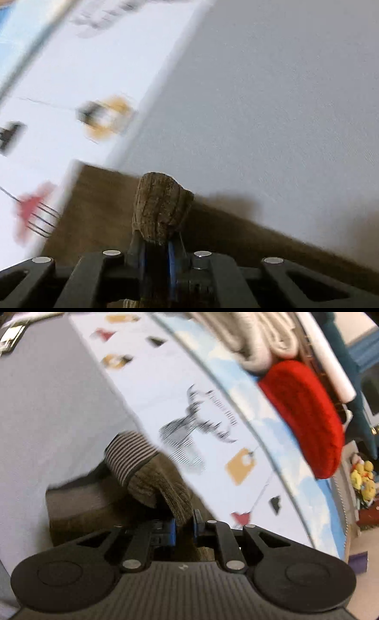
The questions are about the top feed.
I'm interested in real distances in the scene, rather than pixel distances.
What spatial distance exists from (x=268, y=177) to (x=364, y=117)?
0.319 ft

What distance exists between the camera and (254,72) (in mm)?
303

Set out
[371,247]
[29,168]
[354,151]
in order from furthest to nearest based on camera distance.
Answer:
[29,168] > [354,151] > [371,247]

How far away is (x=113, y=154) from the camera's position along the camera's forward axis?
315mm

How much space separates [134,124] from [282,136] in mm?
151

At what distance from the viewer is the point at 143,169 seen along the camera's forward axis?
291mm

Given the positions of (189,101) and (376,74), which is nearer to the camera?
(376,74)

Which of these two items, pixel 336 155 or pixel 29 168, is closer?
pixel 336 155

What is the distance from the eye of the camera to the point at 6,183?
0.362 metres

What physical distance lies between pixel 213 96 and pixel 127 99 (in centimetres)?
10.2

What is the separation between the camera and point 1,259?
0.987 feet

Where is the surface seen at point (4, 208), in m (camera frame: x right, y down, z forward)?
(-0.223, 0.066, 0.341)

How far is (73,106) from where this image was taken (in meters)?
0.385

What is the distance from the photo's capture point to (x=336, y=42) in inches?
11.20

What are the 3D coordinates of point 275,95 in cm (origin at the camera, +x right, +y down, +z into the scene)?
(7.8, -5.3, 28.0)

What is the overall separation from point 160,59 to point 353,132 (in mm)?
231

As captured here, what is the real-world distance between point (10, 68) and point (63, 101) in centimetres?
23.7

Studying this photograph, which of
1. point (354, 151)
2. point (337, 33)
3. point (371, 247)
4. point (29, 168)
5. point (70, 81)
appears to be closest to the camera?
point (371, 247)

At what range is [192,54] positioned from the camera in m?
0.350

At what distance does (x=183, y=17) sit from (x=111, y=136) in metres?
0.188

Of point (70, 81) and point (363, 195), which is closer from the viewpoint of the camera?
point (363, 195)

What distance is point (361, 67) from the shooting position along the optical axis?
26.0cm

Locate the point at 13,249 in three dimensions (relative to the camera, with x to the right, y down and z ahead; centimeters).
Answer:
(-19.1, 10.5, 30.2)
